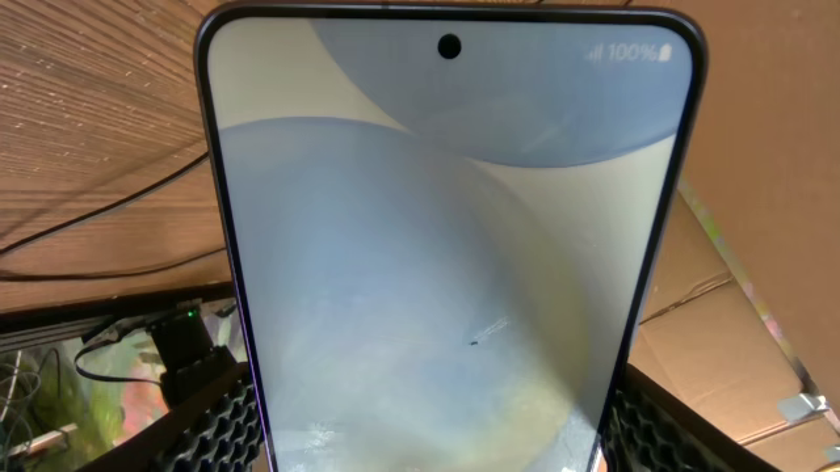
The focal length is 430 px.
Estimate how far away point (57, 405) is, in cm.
131.7
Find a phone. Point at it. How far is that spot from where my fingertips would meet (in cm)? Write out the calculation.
Where the fingertips would meet: at (417, 387), depth ≈ 9.5 cm
Phone: at (448, 139), depth ≈ 6.7 cm
Ahead = object depth - fingertip depth = 6.7 - 9.5 = -2.8 cm
Right of the fingertips ≈ 0.5 cm
Down from the fingertips ≈ -4.9 cm
Straight-line distance = √(ahead² + right² + down²) = √((-2.8)² + 0.5² + (-4.9)²) = 5.7 cm
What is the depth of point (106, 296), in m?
0.460
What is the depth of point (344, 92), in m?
0.064
